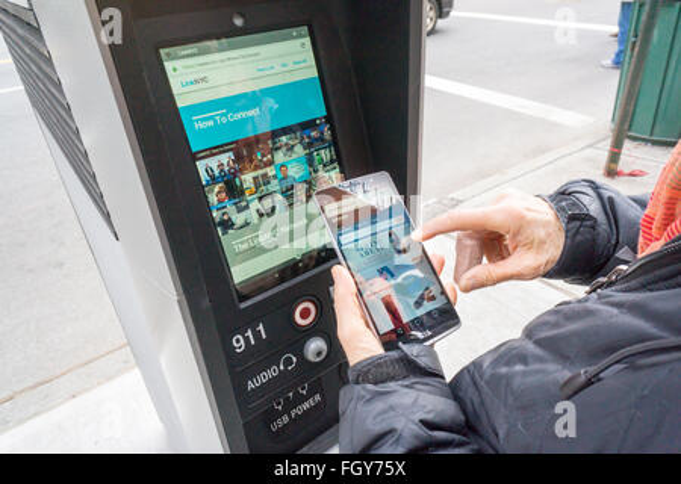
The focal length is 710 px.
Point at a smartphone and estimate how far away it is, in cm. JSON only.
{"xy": [386, 260], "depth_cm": 58.7}
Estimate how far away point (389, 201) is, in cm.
59.5
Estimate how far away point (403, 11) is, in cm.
53.9
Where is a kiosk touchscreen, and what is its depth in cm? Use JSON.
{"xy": [258, 150], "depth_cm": 54.6}
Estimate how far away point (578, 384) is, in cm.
41.9
